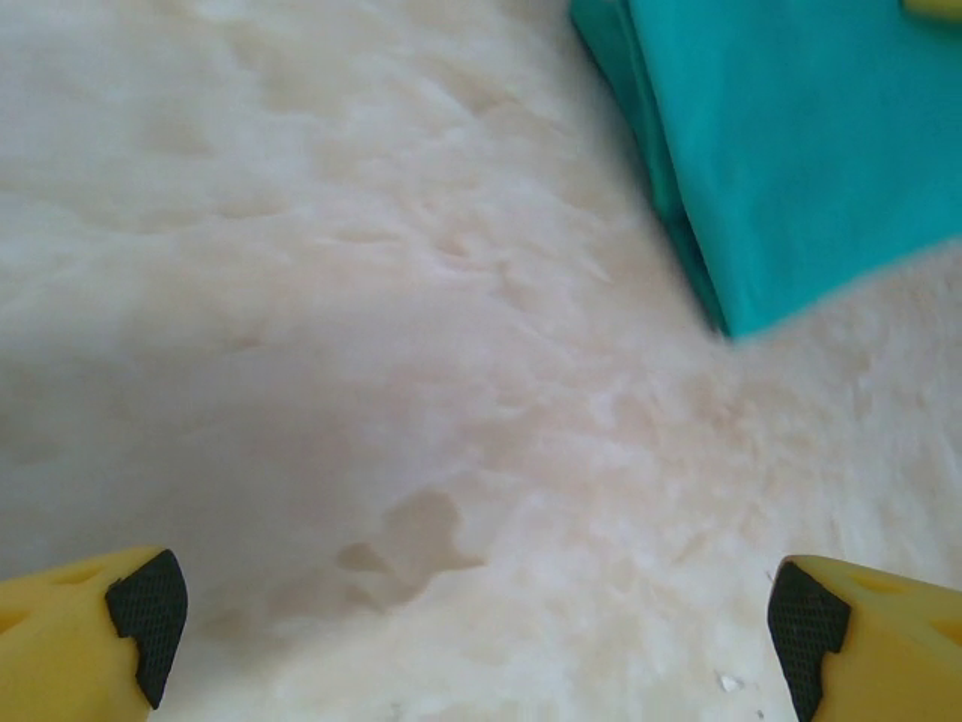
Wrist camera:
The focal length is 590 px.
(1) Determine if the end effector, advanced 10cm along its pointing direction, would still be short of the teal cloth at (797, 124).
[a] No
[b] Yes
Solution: b
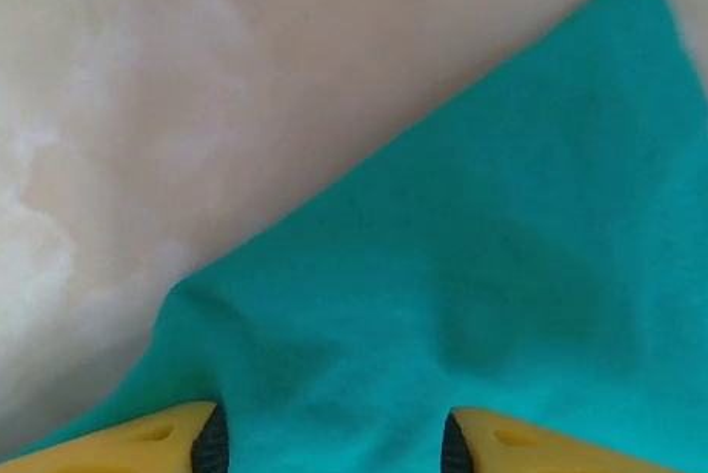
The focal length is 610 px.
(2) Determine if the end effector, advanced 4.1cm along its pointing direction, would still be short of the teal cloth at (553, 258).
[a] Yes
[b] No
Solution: b
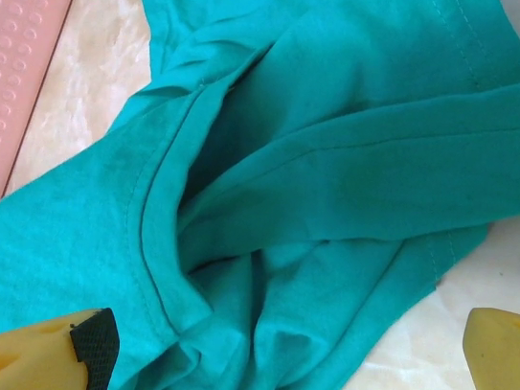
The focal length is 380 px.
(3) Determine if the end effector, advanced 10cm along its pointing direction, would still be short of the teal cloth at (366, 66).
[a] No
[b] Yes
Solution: a
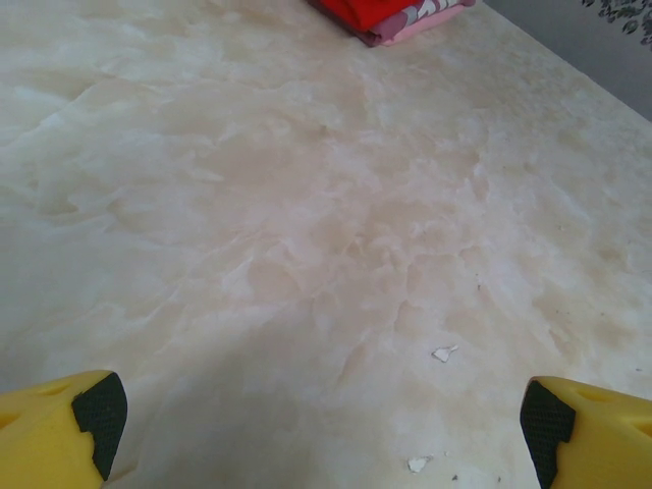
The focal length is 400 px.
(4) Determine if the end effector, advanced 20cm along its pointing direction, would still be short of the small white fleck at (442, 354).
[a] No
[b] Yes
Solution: a
